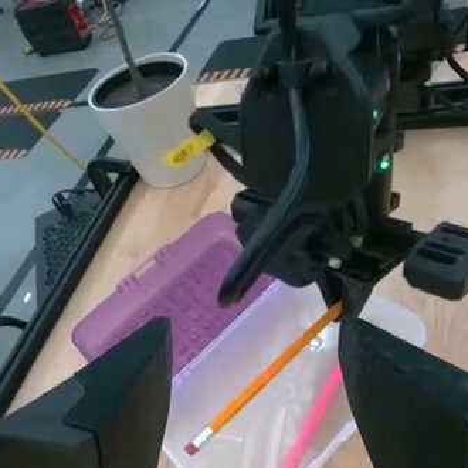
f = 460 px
> how far do the fingers have to go forward to get to the pink pencil at <292, 460>
a: 264 mm b: 180 mm
b
> Across and up/down, how far is the pink pencil at <292, 460> from where the TCP is pointing?
a: 48 mm right and 209 mm up b: 48 mm right and 209 mm down c: 48 mm left and 209 mm down d: 48 mm left and 209 mm up
b
